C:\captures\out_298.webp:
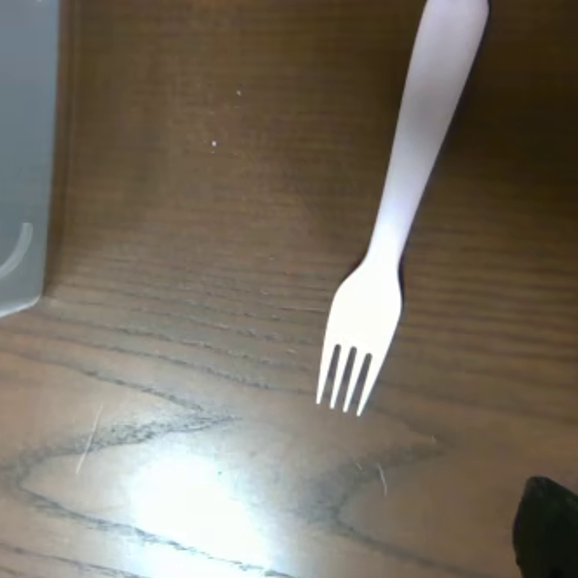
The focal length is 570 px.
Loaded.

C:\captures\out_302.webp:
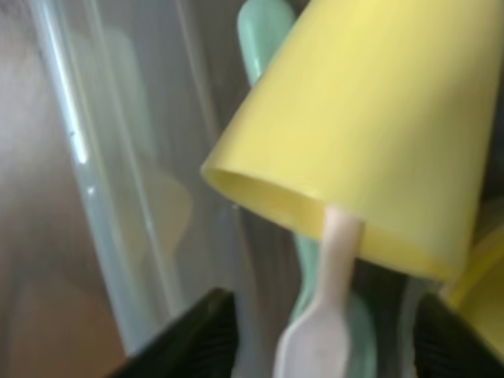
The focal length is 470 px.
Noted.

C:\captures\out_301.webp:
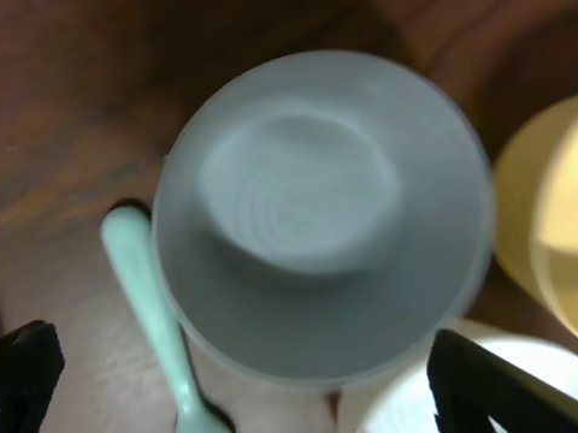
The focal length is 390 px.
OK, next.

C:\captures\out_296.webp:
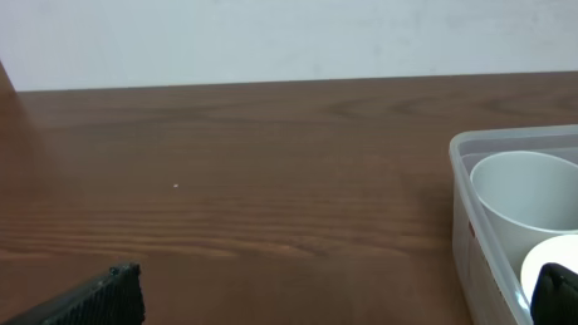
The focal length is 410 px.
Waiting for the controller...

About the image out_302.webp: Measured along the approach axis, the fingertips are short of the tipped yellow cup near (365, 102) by 0.029 m.
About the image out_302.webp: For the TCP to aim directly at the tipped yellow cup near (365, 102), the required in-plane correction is 0.010 m to the right and 0.039 m up.
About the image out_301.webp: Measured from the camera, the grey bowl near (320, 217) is 0.180 m away.
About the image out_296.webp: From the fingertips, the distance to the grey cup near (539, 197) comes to 0.230 m.
